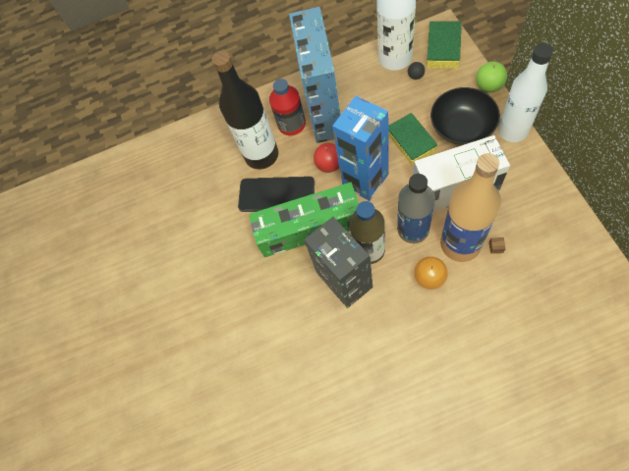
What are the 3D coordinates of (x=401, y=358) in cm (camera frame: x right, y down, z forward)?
(15.3, 21.8, 94.0)

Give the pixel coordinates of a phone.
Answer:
[272,191]

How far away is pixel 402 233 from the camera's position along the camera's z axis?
997mm

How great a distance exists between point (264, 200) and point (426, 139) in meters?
0.348

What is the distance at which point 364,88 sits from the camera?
1172 mm

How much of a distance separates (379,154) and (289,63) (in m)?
1.499

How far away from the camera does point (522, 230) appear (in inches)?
39.46

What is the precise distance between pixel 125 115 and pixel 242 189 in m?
1.461

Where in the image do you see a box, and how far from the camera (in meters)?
(363,146), 0.882 meters

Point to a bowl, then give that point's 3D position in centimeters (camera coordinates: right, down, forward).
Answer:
(465, 116), at (31.3, -24.9, 110.8)

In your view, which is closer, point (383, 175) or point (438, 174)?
point (438, 174)

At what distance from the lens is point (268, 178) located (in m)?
1.106

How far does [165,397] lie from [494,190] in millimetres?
674

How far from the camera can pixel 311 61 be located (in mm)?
950

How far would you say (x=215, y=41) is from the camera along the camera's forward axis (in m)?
2.418

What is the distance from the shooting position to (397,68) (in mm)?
1175

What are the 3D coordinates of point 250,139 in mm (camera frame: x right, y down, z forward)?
(-124, -185, 1022)

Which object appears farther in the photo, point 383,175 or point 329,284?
point 383,175

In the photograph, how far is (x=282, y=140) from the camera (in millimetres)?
1147
